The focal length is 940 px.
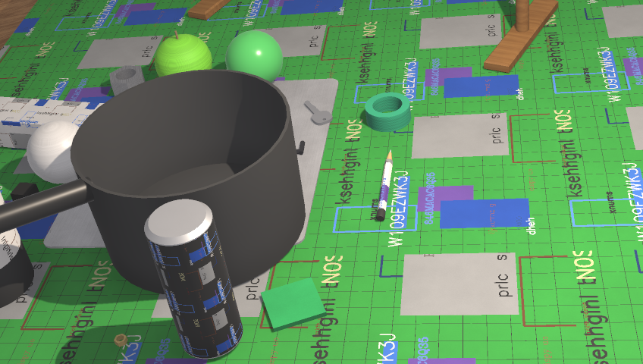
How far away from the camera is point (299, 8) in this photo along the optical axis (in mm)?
1256

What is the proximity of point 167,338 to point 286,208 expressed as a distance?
15.5 cm

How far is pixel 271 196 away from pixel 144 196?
111 millimetres

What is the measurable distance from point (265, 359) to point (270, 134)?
25.0cm

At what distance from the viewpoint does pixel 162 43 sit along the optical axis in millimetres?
1102

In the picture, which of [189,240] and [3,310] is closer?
[189,240]

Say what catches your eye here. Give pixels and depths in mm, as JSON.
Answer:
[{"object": "can", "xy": [194, 277], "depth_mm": 721}, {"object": "pencil", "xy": [384, 188], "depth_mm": 916}]

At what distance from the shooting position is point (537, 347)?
743 millimetres

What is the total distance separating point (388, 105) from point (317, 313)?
0.312 meters

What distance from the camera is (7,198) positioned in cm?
100.2

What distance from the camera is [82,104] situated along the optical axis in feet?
3.470

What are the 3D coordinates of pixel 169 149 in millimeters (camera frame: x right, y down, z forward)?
(-156, -34, 967)

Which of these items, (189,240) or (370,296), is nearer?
(189,240)

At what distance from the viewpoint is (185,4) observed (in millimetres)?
1314

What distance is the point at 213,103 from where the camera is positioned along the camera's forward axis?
3.098 ft

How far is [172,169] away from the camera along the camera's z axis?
0.981 metres

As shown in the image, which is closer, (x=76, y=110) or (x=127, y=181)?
(x=127, y=181)

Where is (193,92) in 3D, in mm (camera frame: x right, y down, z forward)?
(-127, -89, 938)
